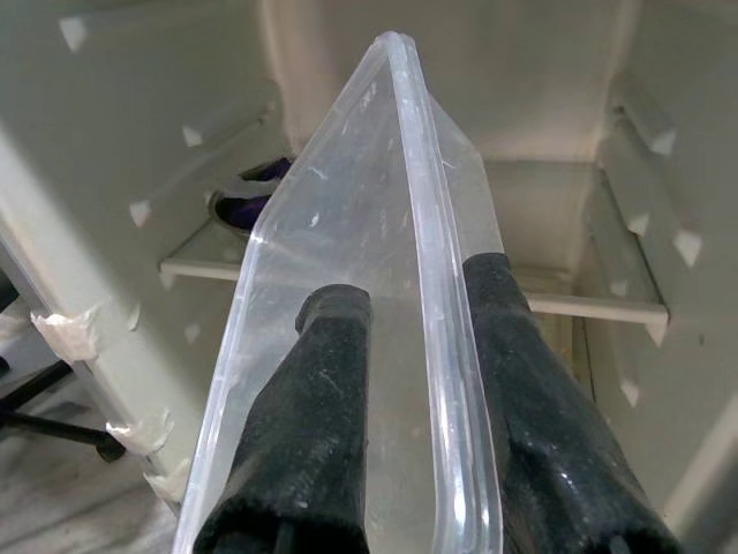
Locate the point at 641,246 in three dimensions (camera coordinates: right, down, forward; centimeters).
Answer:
(20.5, -1.9, 34.8)

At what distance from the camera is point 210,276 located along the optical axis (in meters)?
0.367

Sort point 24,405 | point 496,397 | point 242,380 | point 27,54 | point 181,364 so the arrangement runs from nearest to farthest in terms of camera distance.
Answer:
point 496,397 → point 242,380 → point 27,54 → point 181,364 → point 24,405

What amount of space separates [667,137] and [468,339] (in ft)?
1.046

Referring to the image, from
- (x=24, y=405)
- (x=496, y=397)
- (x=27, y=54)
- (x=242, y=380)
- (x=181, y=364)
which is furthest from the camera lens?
(x=24, y=405)

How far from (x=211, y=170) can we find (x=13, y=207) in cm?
17.4

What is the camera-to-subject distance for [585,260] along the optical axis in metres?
0.500

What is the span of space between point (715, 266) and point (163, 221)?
1.223 feet

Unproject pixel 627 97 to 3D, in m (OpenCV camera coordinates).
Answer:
(0.219, -0.147, 0.391)

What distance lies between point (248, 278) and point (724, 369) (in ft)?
0.787

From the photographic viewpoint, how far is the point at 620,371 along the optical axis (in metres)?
0.368

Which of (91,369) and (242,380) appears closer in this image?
(242,380)

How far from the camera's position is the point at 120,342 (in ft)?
1.120

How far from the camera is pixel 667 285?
303 mm

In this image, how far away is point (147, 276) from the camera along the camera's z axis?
1.179 ft

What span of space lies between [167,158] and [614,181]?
0.384 meters

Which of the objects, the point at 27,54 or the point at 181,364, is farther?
the point at 181,364

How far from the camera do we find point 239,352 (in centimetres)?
19.1

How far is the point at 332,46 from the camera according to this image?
482 mm

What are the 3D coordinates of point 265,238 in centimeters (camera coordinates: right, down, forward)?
(-4.8, -1.5, 21.4)

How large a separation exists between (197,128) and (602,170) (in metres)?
0.375

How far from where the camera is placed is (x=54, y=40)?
0.270m

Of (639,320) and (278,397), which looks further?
(639,320)
